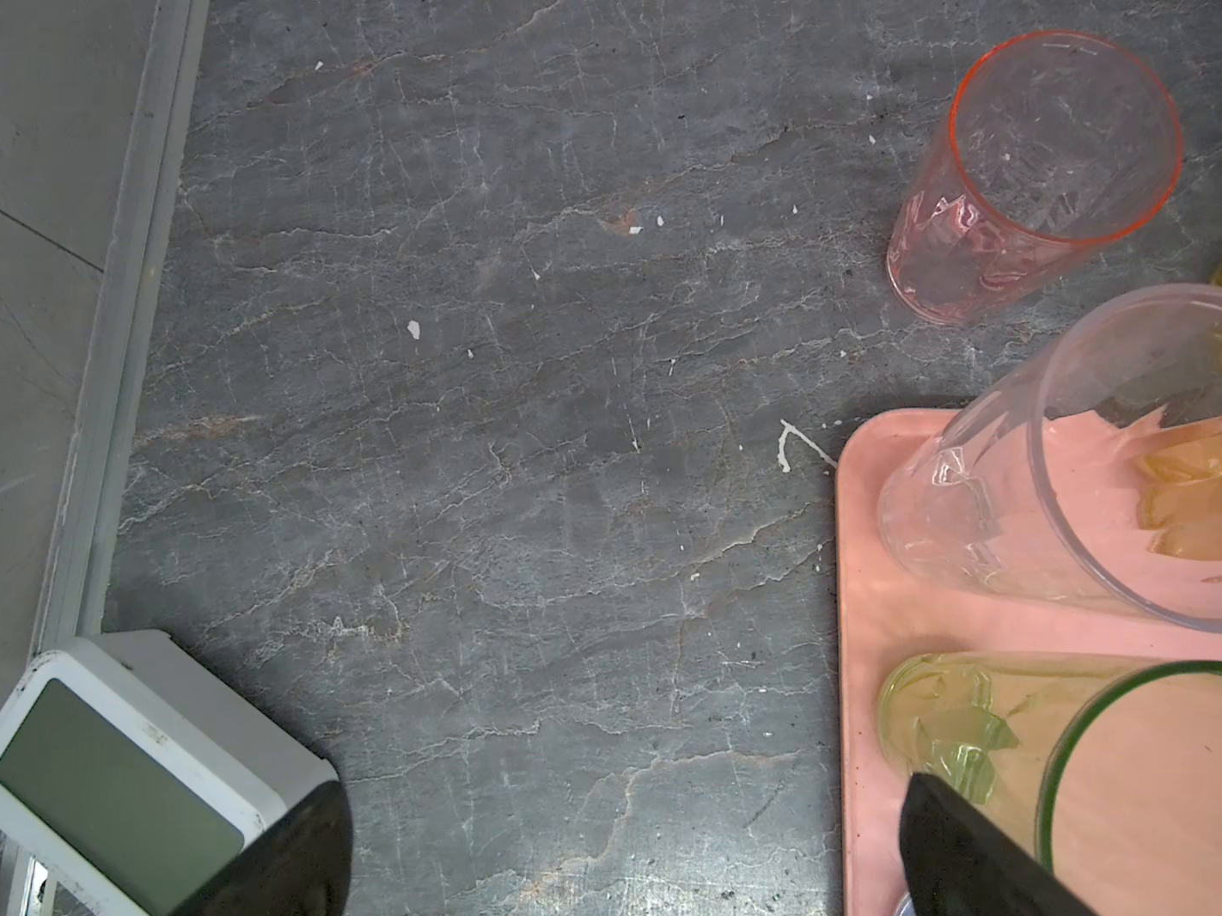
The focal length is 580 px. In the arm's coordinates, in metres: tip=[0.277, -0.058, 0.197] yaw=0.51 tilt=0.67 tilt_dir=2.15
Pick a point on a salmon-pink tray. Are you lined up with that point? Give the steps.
Salmon-pink tray: at (924, 620)
Going straight down, the gripper lands at: (644, 689)
Gap right in the picture ≈ 0.133 m
Gap up in the picture ≈ 0.029 m
Picture right, in the arm's axes = (cos(yaw), sin(yaw)) = (cos(0.51), sin(0.51)) = (0.873, 0.488)
Picture up, in the arm's axes = (-sin(yaw), cos(yaw)) = (-0.488, 0.873)
Move = gap right * picture right + gap up * picture up = 0.133 * (0.873, 0.488) + 0.029 * (-0.488, 0.873) = (0.102, 0.090) m
Goal = tip + move = (0.277, -0.058) + (0.102, 0.090) = (0.379, 0.032) m
Distance to move = sqrt(0.102^2 + 0.090^2) = 0.136 m
Lined up (within 0.02 m)? 0.136 >= 0.02, so no
